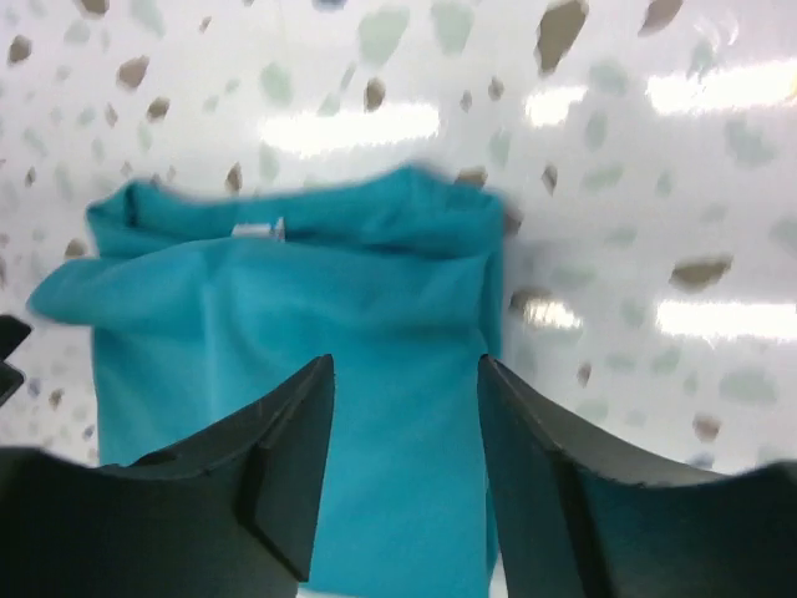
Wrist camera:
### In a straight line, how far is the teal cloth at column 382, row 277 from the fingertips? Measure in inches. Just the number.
2.2

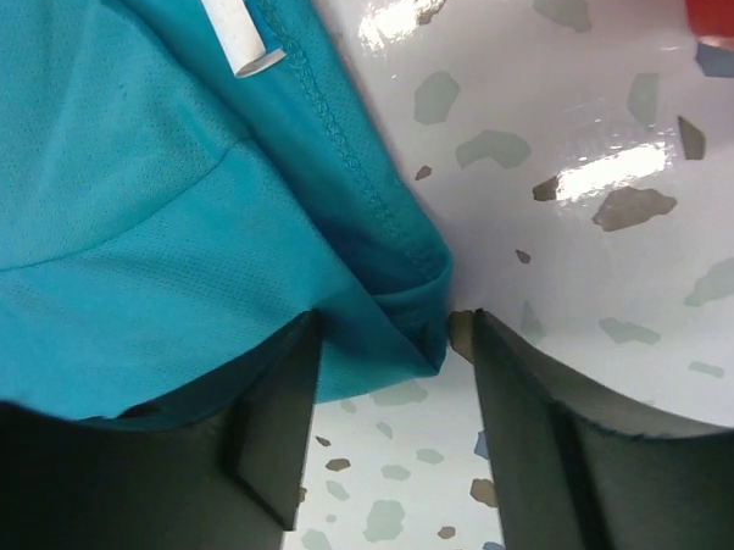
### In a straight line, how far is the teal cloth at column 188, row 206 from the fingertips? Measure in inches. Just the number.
2.8

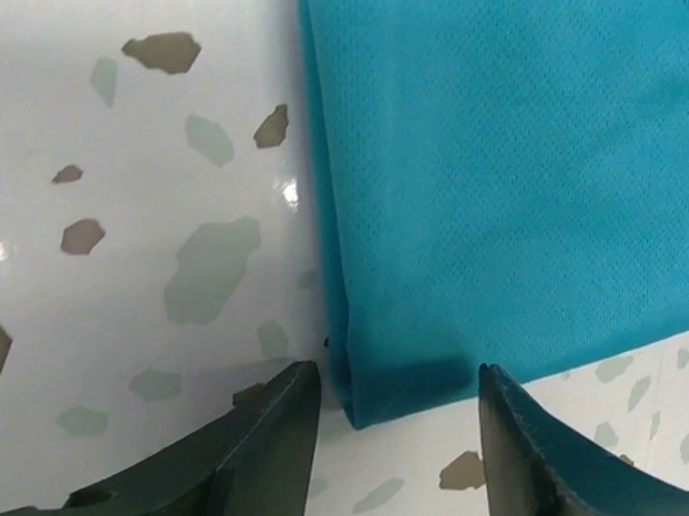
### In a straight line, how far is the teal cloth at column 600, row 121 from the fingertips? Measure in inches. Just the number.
3.5

